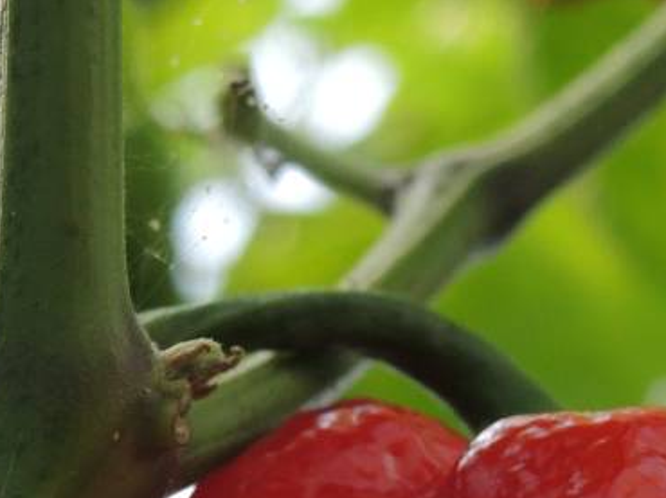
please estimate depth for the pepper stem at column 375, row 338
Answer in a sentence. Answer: The pepper stem at column 375, row 338 sits about 23.2 centimeters away.
